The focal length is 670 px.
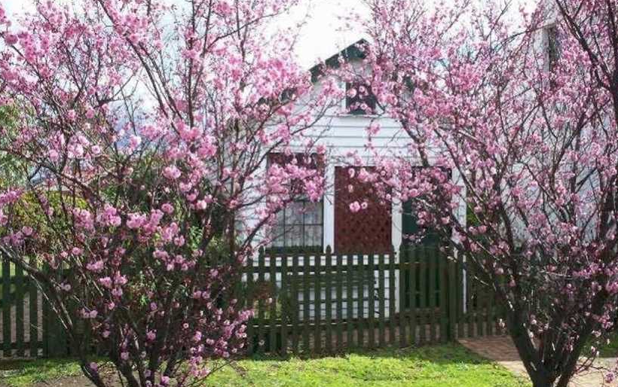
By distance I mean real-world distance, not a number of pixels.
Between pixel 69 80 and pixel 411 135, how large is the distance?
8.74ft

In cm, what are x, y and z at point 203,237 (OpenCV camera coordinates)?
(-57, 24, 363)

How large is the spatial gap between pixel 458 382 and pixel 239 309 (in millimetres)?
2370

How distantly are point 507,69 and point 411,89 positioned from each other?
0.87 m

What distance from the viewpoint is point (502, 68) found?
19.6ft

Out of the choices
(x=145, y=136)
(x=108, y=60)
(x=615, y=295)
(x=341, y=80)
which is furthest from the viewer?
(x=341, y=80)

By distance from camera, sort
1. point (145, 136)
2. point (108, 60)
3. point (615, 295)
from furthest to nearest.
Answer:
point (615, 295), point (108, 60), point (145, 136)

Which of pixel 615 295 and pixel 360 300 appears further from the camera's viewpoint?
pixel 360 300

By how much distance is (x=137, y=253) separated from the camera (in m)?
4.21

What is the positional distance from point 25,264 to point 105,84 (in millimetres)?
1362

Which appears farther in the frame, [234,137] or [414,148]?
[414,148]

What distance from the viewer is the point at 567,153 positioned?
17.1 ft

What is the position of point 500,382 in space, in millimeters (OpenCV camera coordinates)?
(1896, 1873, 6597)

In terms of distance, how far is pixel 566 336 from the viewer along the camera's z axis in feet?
15.4

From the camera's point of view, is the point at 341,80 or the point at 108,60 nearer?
the point at 108,60

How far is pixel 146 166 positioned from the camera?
146 inches

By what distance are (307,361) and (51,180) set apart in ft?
14.9

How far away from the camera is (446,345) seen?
332 inches

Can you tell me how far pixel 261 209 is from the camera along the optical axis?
3944 millimetres

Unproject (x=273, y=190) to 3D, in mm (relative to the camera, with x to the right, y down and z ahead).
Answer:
(-201, -19, 3763)

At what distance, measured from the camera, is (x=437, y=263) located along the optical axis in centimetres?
873

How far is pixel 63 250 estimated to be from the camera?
361 centimetres

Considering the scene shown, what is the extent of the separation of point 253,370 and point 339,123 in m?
4.41
